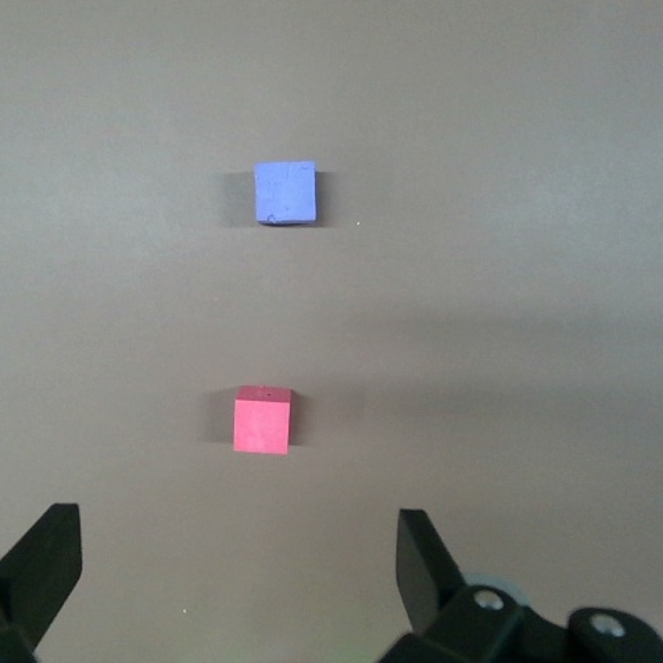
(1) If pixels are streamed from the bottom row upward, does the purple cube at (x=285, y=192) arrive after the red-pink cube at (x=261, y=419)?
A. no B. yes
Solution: B
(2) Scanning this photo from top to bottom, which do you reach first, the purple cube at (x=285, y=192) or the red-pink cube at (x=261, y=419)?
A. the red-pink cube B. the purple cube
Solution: B
